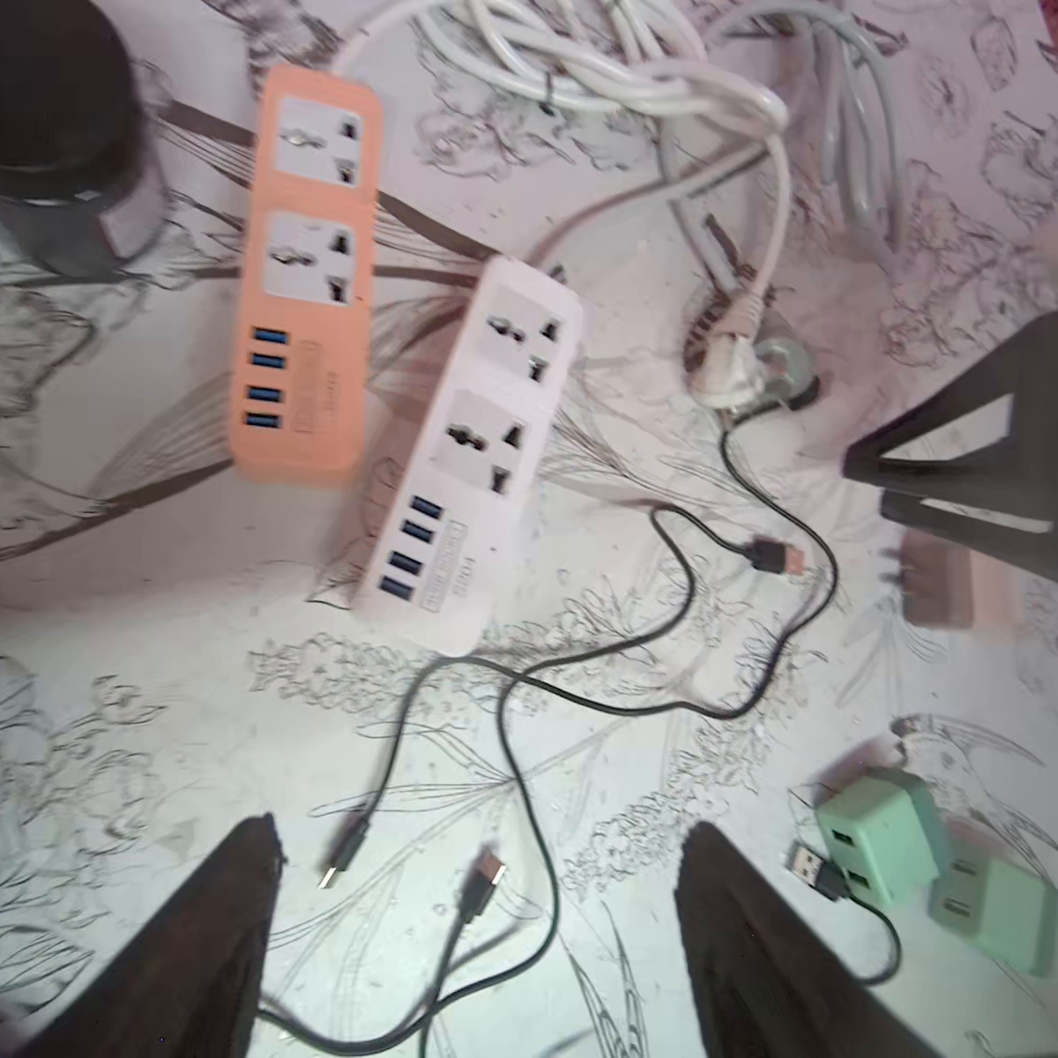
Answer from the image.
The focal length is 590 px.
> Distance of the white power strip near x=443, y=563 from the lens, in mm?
227
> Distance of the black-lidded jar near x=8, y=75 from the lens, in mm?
184
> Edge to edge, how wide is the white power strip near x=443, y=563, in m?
0.049
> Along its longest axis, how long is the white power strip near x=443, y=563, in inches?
6.2
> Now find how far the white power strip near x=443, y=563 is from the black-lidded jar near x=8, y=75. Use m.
0.201
